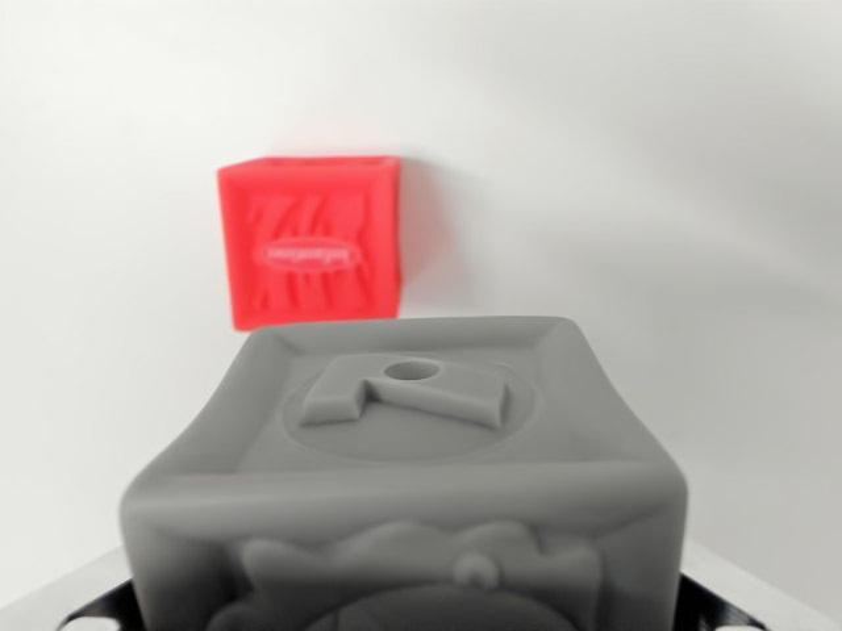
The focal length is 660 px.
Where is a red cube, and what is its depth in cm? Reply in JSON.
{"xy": [311, 222], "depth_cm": 21.4}
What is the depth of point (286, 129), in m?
0.255
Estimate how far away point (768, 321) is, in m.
0.276
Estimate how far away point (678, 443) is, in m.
0.290
